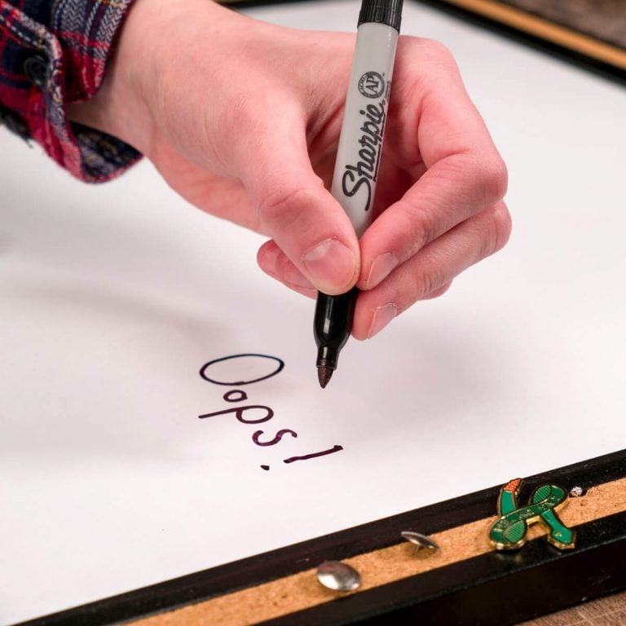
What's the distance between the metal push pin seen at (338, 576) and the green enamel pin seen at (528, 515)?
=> roughly 5.4cm
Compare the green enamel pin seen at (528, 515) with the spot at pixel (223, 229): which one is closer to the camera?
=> the green enamel pin seen at (528, 515)
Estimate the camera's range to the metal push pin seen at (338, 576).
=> roughly 33.9cm
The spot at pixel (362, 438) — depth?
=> roughly 39.8cm
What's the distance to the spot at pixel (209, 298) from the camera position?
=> roughly 46.9cm
